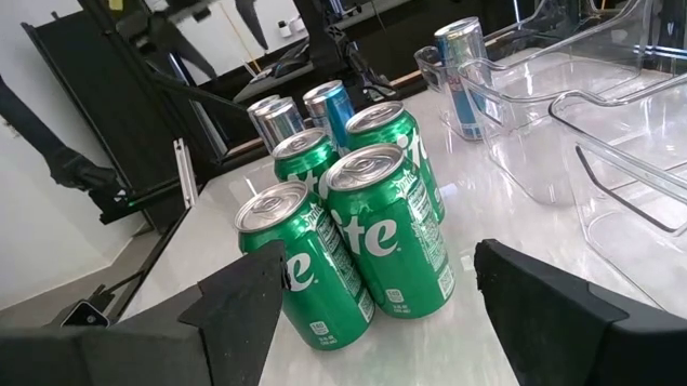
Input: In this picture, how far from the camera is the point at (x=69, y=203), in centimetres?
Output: about 260.7 centimetres
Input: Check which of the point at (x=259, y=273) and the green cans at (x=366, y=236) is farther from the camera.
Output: the green cans at (x=366, y=236)
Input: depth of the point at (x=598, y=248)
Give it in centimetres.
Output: about 25.5 centimetres
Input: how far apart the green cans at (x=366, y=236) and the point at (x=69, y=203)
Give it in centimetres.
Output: about 314.4 centimetres
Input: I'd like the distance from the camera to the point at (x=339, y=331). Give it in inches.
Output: about 9.8 inches
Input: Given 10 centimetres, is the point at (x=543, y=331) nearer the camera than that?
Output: yes
